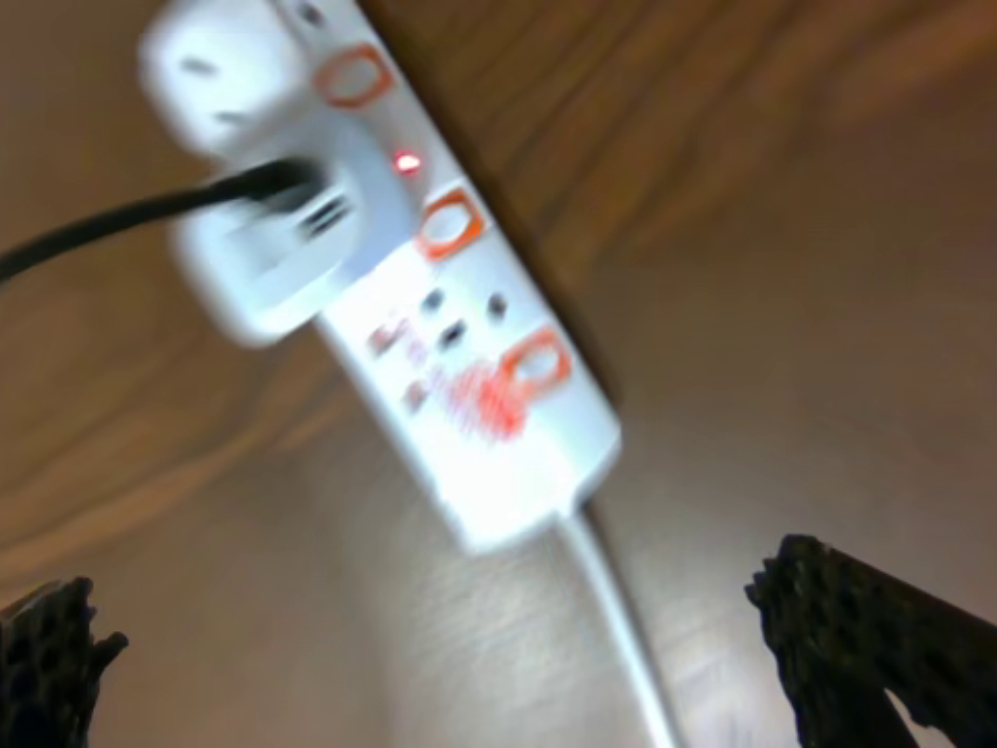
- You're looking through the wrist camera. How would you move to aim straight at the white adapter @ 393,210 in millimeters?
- 3 mm left; 33 mm up.
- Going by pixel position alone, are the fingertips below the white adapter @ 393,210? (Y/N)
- Y.
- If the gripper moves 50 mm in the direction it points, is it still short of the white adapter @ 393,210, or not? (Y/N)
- Y.
